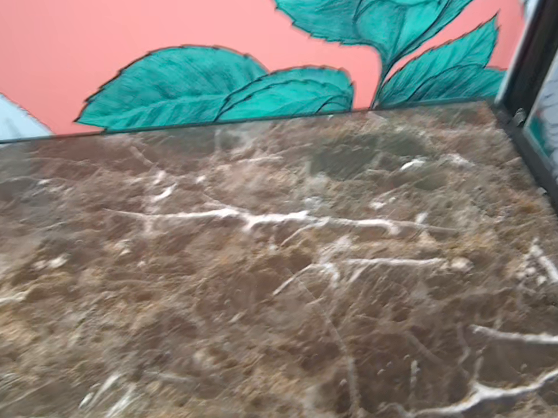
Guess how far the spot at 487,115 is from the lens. 44.0cm.
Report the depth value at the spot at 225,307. 30.7cm.
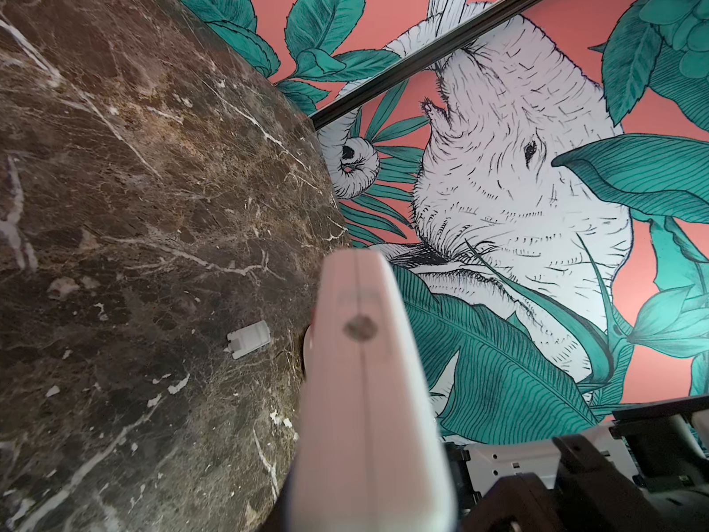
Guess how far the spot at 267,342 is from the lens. 35.6cm.
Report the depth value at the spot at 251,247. 38.4cm.
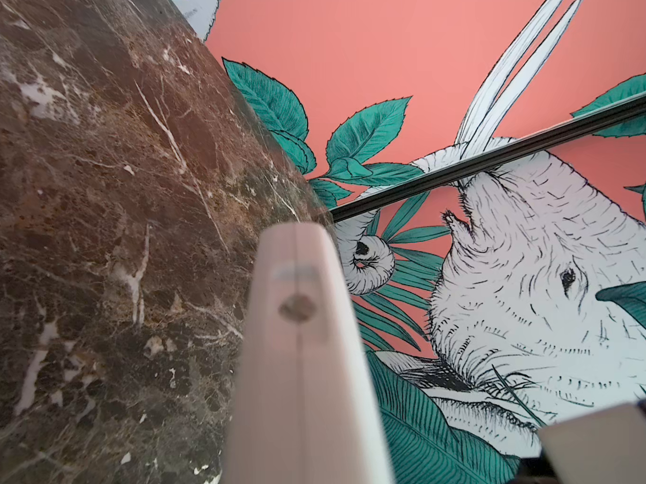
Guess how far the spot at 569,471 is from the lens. 7.5cm.
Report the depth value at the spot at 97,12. 23.7cm.
